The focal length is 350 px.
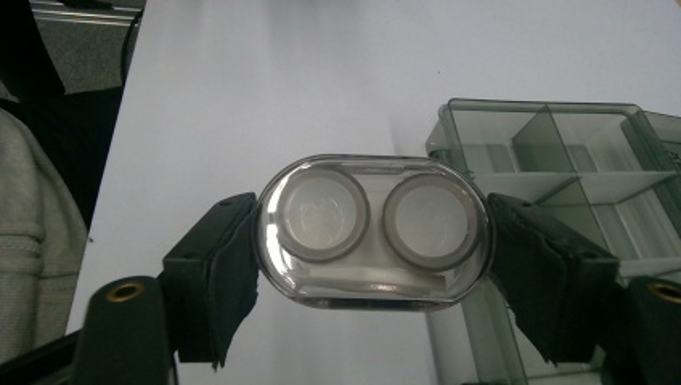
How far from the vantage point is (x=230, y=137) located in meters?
0.214

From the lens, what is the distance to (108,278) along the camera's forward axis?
16.9 centimetres

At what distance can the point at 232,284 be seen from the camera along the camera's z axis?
0.073 meters

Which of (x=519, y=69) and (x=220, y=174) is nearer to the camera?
(x=220, y=174)

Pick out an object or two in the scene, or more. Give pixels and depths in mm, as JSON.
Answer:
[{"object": "small oval case", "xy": [371, 231], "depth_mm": 79}]

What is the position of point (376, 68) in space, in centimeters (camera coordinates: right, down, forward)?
(2.7, -9.2, 25.7)

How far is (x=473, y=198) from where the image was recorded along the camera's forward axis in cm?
8.0

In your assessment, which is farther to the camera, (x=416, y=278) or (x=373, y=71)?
(x=373, y=71)

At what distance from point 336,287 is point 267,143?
0.509ft

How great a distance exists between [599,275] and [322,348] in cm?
13.6

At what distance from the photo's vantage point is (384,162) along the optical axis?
8.3 centimetres

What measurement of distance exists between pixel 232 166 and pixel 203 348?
0.495 feet

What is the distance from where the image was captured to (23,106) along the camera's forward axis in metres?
0.300

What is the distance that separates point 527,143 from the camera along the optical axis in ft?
0.719

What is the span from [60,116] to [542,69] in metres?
0.408

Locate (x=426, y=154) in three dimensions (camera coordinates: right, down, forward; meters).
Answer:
(0.057, -0.025, 0.229)

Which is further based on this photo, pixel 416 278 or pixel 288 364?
pixel 288 364

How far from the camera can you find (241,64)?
0.240 meters
